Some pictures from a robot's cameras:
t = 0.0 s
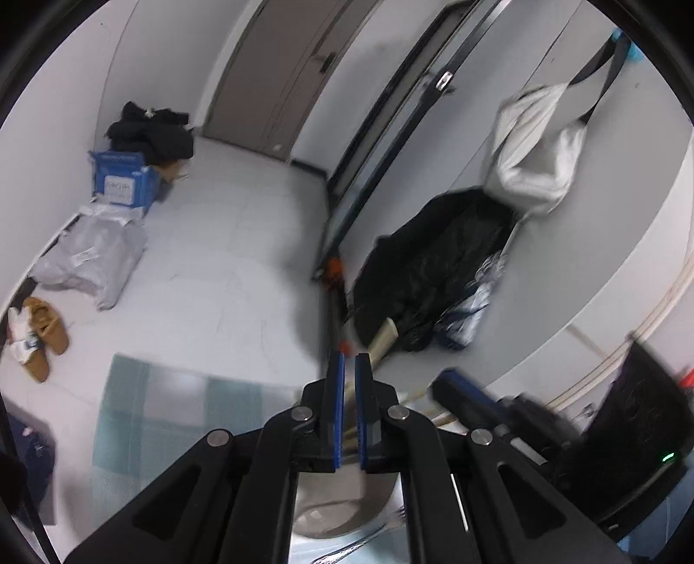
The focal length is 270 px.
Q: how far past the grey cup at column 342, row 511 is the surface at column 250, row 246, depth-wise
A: About 985 mm
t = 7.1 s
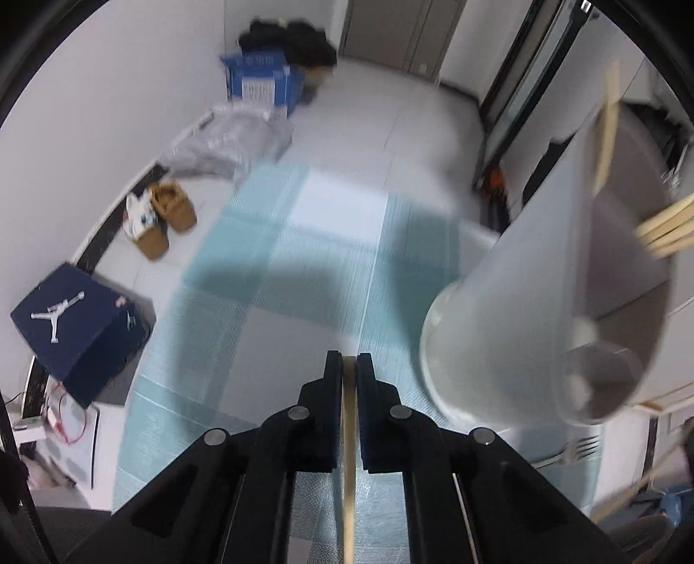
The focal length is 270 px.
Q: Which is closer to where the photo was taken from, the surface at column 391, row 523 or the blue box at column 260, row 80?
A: The surface at column 391, row 523
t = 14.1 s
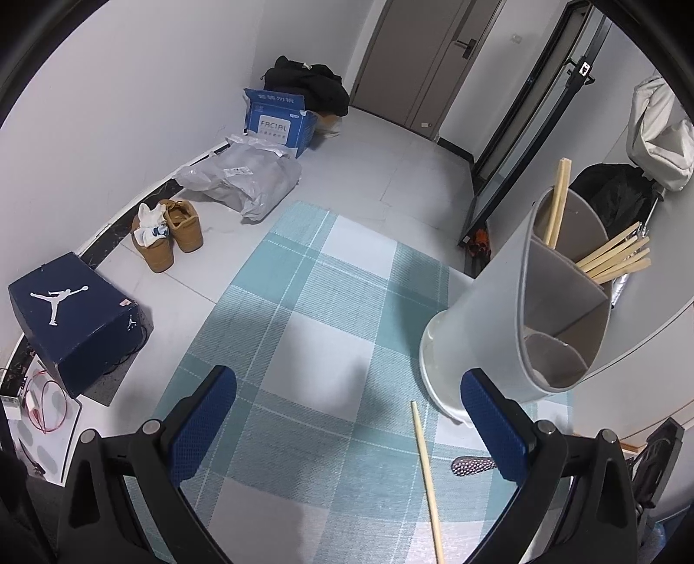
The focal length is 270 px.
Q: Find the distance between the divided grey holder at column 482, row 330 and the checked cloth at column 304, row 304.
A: About 143 mm
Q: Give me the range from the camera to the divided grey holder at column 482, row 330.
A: About 149 mm
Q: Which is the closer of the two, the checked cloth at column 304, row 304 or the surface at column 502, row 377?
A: The surface at column 502, row 377
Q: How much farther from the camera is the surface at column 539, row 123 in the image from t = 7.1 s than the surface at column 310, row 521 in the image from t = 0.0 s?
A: 502 mm
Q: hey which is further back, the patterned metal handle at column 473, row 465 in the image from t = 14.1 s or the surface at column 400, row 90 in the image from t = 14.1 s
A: The surface at column 400, row 90 in the image from t = 14.1 s
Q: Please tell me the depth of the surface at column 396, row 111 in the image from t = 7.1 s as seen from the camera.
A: About 1198 mm
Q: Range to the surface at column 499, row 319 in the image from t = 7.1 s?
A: About 101 mm
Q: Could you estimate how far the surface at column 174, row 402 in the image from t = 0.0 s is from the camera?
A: About 240 mm
